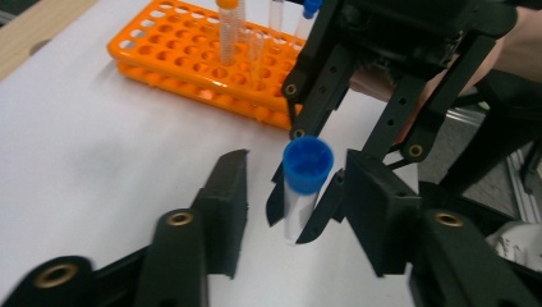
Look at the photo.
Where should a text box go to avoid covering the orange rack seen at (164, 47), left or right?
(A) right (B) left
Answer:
A
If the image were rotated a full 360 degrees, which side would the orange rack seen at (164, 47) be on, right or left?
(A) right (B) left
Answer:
B
